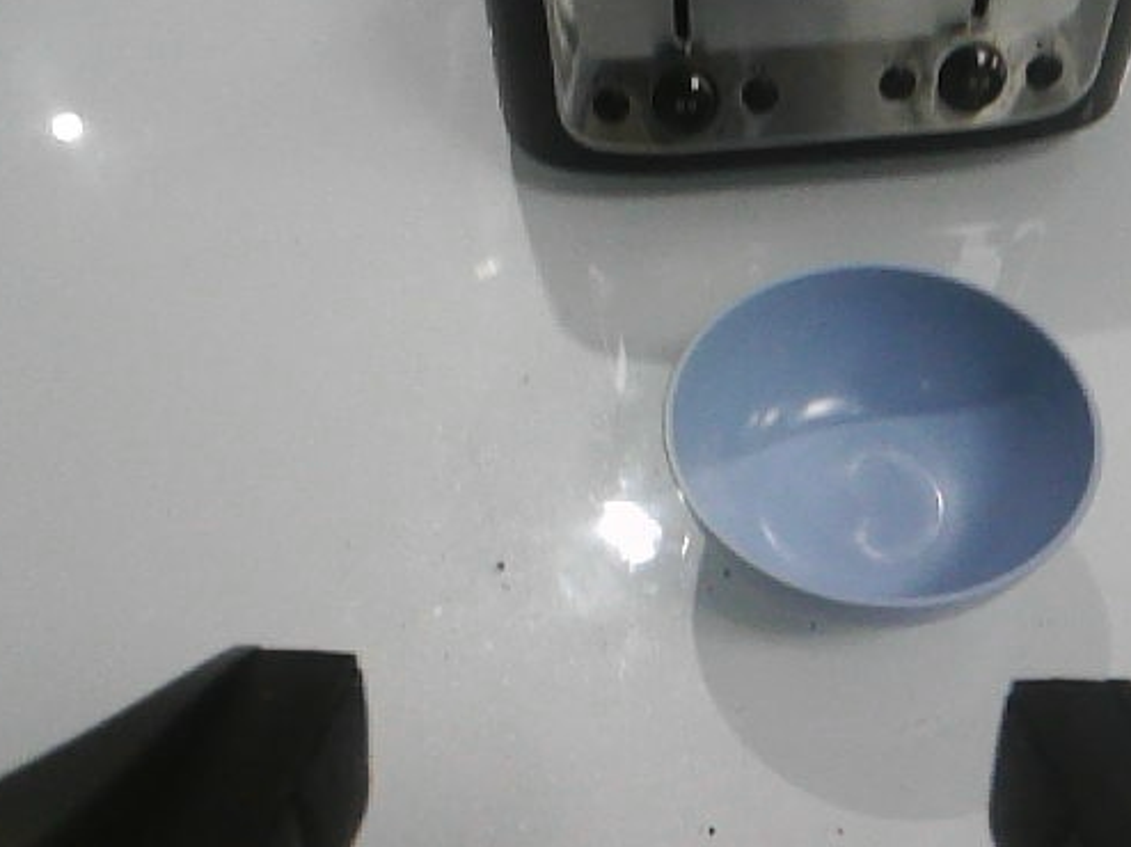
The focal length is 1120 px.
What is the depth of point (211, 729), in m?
0.095
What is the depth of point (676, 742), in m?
0.353
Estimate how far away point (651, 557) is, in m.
0.389
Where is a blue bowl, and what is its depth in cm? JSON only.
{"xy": [884, 433], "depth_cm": 40.6}
